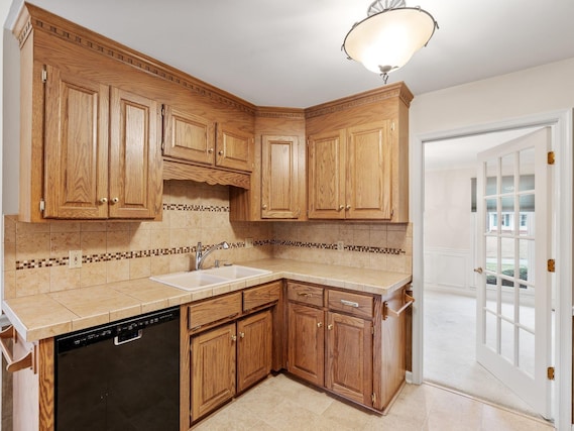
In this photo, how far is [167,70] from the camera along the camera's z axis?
2035 millimetres

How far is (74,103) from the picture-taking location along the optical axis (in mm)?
1607

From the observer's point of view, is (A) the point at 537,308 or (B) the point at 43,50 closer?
(B) the point at 43,50

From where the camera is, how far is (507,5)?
1.49 meters

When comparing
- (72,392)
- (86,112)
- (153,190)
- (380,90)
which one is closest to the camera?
(72,392)

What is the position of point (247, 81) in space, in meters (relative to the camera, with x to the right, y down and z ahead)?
(-0.31, -1.04, 2.29)

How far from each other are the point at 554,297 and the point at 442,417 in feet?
3.75

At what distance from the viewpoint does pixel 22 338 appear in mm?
1368

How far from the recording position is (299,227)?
131 inches

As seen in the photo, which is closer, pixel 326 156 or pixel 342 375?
pixel 342 375

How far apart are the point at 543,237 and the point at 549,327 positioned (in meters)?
0.63

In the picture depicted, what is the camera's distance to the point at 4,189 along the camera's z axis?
1618mm

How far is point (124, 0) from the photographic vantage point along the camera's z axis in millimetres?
1411

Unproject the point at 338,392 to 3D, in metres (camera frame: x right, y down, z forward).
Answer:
(0.39, 1.34, 2.27)

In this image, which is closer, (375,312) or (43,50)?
(43,50)

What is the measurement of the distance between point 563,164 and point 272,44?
6.74 ft

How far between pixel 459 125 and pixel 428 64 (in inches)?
24.5

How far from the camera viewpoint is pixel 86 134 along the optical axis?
65.2 inches

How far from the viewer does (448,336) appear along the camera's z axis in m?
3.55

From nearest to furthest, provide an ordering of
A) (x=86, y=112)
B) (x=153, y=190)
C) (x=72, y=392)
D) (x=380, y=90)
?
1. (x=72, y=392)
2. (x=86, y=112)
3. (x=153, y=190)
4. (x=380, y=90)

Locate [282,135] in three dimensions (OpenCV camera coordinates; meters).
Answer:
(-0.04, -0.78, 2.89)

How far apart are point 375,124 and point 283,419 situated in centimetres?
232

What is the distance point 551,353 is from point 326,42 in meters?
2.63
